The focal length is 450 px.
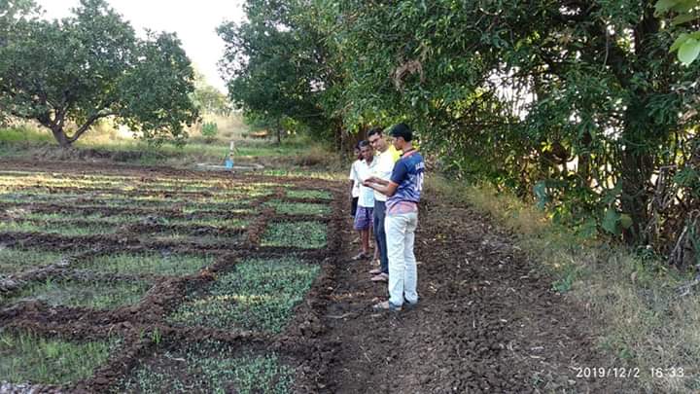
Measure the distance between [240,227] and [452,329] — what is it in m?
4.37

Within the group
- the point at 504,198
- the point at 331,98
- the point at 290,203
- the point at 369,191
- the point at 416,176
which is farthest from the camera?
the point at 331,98

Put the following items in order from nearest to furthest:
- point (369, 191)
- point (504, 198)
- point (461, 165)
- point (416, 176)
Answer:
point (416, 176)
point (369, 191)
point (461, 165)
point (504, 198)

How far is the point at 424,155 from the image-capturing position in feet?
23.0

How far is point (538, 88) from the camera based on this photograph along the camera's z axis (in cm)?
502

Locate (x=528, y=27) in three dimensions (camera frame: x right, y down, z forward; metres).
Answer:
(1.79, -1.69, 4.55)

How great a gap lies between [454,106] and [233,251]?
11.0ft

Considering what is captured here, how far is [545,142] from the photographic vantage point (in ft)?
18.7

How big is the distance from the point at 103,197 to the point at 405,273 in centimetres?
781

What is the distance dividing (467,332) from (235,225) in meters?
4.70

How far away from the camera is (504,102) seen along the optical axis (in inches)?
231

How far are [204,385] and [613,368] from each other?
2641 mm

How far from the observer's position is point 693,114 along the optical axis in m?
3.96

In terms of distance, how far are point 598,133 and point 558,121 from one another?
38cm

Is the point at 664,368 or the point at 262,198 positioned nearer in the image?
the point at 664,368

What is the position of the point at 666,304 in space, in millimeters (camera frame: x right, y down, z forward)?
(2520, 852, 3621)

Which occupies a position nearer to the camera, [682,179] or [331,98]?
[682,179]

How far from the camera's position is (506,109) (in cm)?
588

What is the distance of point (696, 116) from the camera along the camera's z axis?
3.96m

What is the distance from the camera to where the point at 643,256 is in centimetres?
460

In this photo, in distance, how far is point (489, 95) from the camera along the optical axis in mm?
5891

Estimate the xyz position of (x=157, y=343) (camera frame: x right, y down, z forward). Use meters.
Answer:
(-1.43, 1.09, 3.38)

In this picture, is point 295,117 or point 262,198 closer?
point 262,198
